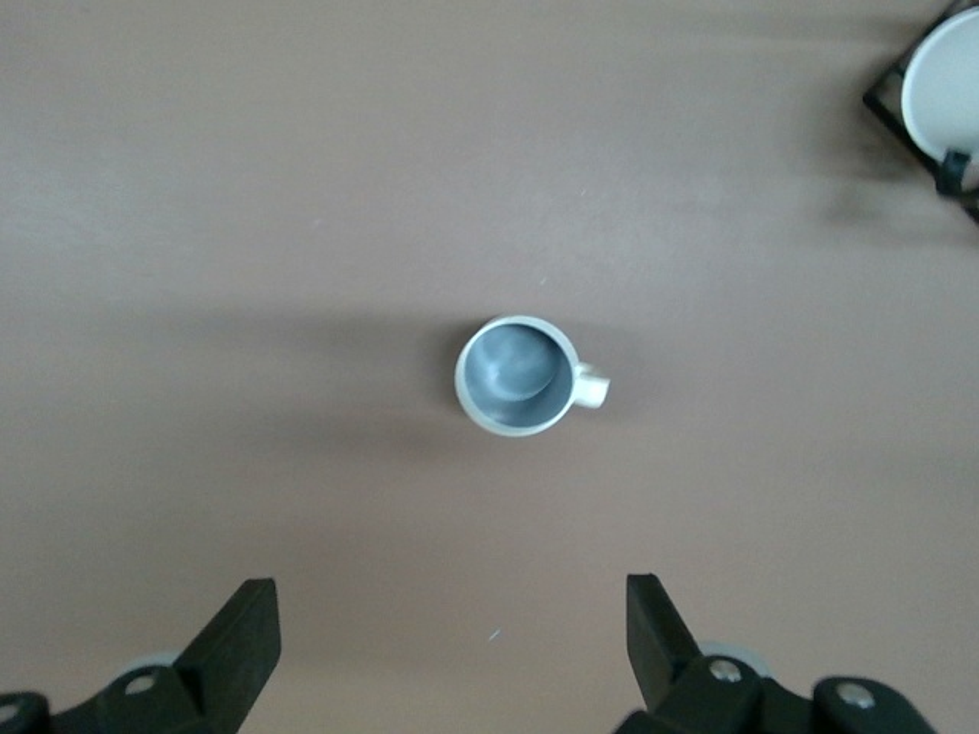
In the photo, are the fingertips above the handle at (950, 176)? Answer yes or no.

no

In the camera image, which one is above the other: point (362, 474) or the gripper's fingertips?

point (362, 474)

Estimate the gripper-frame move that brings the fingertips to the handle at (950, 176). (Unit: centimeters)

31.6 cm right, 16.0 cm up and 24.2 cm forward

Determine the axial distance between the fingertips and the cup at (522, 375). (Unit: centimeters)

33.6 cm

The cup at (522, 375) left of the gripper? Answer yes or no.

no

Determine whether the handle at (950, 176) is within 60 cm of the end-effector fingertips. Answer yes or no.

yes

